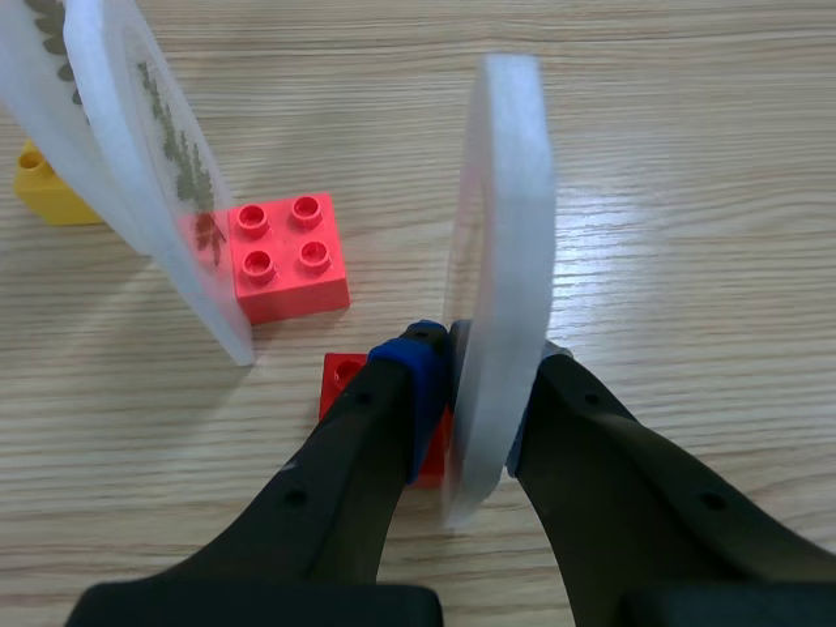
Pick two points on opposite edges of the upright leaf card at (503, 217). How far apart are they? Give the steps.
Physical size ≈ 9.4 cm
Opposite edges: (484, 499), (515, 55)
Size in pixels = √((515 − 484)² + (499 − 55)²) = 445 px
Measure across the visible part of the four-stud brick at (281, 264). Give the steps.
Physical size ≈ 3.6 cm
Opposite edges: (270, 201), (291, 318)
Size in pixels = √((291 − 270)² + (318 − 201)²) = 119 px
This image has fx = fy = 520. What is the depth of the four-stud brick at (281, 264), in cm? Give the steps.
Depth = focal length × physical size / size in pixels = 520 × 3.6 / 119 = 15.7 cm
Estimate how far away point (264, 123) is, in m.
0.199
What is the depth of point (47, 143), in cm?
12.4
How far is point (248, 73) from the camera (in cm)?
20.9
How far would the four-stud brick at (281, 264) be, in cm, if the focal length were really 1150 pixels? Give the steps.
Depth = focal length × physical size / size in pixels = 1150 × 3.6 / 119 = 34.8 cm
